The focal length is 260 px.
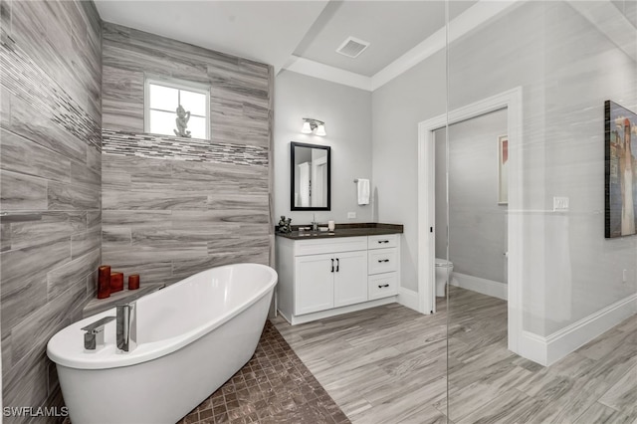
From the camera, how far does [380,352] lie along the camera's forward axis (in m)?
2.09

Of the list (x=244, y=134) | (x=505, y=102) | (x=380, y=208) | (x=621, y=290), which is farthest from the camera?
(x=380, y=208)

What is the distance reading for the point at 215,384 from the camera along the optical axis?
1.62m

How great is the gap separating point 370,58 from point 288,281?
2785mm

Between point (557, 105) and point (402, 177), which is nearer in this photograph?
point (557, 105)

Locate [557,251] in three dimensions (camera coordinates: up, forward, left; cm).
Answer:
(-17, 117, -106)

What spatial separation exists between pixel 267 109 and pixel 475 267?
244 centimetres

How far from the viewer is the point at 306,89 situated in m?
3.24

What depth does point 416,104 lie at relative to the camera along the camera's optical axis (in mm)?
3006

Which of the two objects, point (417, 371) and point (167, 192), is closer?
point (417, 371)

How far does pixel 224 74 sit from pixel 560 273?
118 inches

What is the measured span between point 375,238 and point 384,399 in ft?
5.49

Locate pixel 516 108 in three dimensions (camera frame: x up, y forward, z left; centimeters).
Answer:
(50, 127, -96)

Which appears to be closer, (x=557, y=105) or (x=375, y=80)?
(x=557, y=105)

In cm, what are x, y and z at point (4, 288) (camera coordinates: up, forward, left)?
(-30, 102, 122)

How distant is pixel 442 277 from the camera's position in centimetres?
318

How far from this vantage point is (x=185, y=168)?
2.48 m

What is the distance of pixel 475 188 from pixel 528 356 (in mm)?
849

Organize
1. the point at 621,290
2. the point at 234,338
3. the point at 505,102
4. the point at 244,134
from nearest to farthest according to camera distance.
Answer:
the point at 621,290 < the point at 505,102 < the point at 234,338 < the point at 244,134

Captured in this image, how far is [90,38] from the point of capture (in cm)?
191

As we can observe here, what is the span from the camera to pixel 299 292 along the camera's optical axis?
2586 millimetres

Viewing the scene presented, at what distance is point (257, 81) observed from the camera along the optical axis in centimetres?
280

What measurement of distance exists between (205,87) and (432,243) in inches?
113
